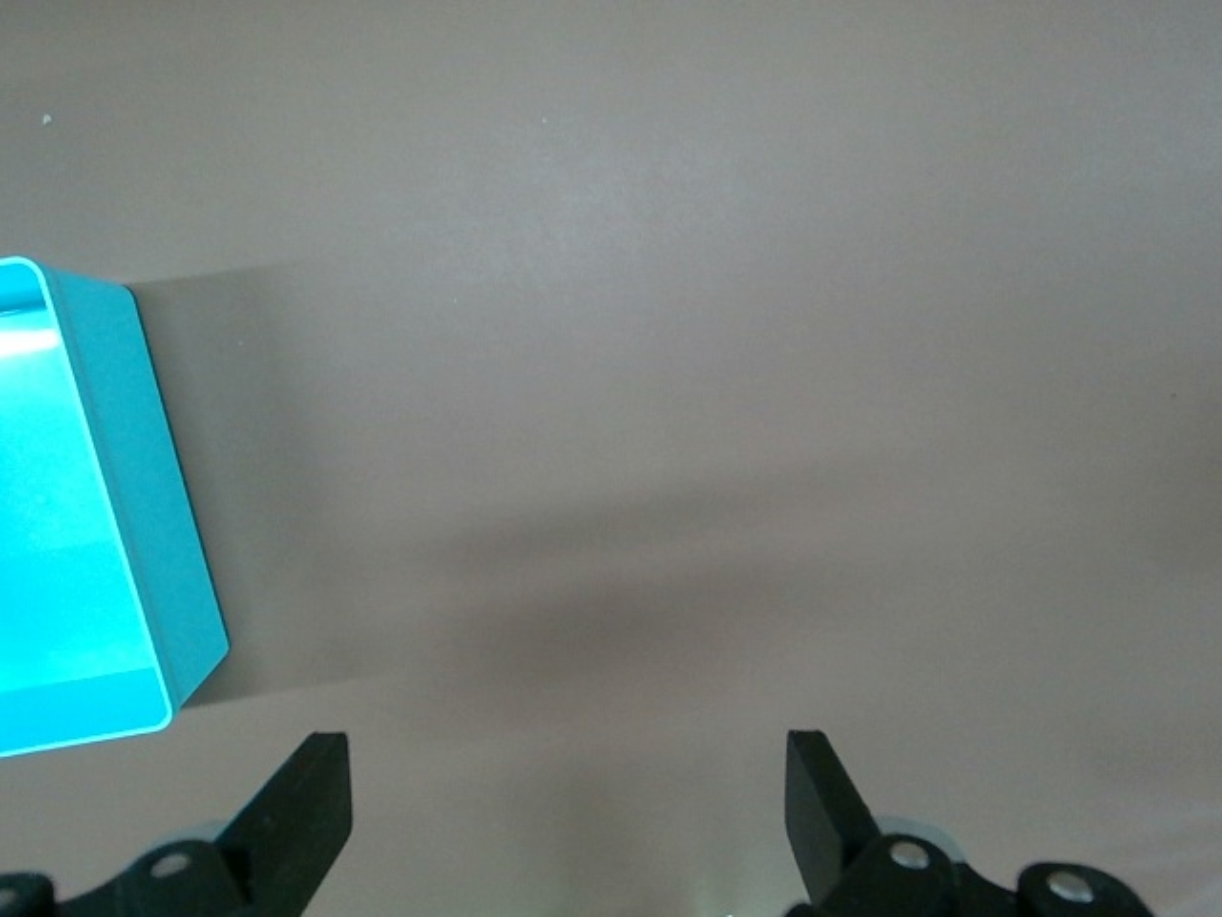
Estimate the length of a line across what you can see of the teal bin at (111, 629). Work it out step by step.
Real size ~ 32.2 cm
Edge pixels: (113, 285), (113, 736)
Apparent size = 736 - 285 = 451 px
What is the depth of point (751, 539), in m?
0.605
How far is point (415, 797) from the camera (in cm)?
64.2
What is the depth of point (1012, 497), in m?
0.604
